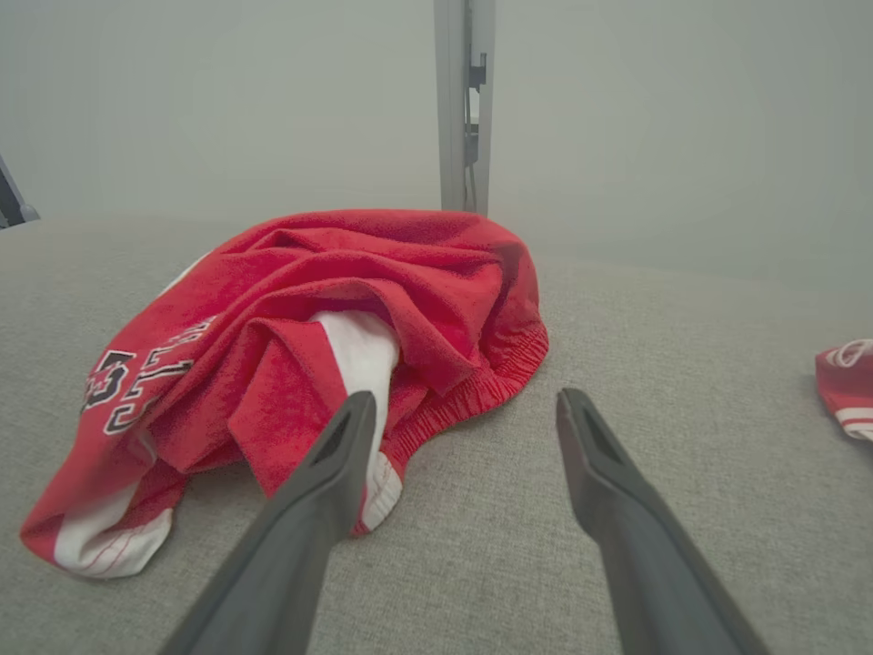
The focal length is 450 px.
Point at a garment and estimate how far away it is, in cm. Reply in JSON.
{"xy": [314, 309], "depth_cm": 16.5}
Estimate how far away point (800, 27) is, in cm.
47.7
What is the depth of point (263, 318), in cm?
15.3
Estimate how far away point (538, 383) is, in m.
0.24
